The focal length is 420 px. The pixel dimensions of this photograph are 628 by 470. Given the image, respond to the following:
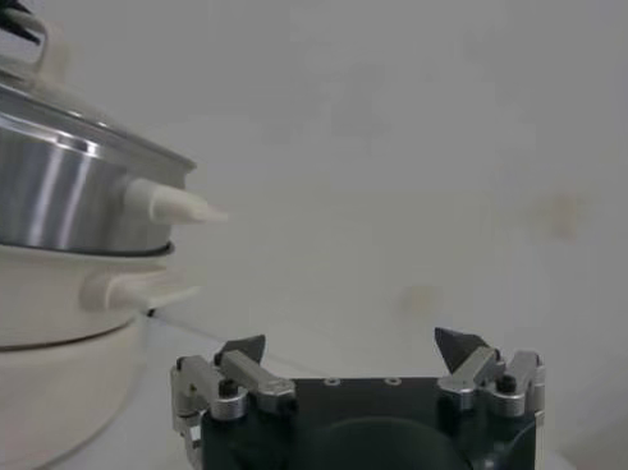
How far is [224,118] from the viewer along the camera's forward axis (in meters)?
0.627

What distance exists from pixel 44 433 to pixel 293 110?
18.83 inches

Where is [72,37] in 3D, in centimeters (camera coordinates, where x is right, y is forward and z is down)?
(-36.3, 65.1, -29.7)

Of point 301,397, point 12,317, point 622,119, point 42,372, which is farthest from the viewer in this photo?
point 622,119

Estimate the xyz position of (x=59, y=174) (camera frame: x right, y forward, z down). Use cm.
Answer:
(-13.2, 22.4, -3.2)

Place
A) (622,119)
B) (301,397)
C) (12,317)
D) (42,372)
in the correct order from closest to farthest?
(301,397) < (12,317) < (42,372) < (622,119)

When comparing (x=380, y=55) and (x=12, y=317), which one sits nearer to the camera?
(x=12, y=317)

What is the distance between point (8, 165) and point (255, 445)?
17.8cm

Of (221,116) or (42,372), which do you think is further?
(221,116)

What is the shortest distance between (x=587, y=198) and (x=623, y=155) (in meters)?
0.075

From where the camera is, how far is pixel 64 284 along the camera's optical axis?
0.775ft

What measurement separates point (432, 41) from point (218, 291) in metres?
0.465

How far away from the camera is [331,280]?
597mm

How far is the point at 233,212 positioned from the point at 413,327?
0.305 m

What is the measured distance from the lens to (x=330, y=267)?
597 millimetres

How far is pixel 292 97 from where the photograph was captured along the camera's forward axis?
609 mm

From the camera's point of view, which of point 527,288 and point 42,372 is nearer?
point 42,372

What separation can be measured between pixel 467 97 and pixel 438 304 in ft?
0.948

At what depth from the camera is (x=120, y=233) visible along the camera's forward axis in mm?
265

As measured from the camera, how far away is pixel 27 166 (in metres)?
0.212

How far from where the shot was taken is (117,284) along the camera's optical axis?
0.840ft

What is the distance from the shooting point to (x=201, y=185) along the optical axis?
62.8cm

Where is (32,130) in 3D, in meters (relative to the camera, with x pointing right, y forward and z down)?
(-0.138, 0.213, -0.051)
